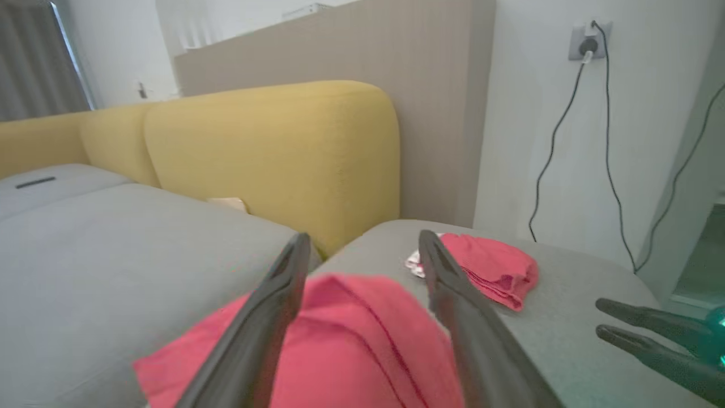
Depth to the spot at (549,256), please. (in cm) 47.4
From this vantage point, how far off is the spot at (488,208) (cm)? 102.3
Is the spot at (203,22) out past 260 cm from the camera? no
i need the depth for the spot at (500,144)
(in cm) 91.6
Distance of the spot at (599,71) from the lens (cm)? 70.7
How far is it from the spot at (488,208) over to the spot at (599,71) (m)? 0.507
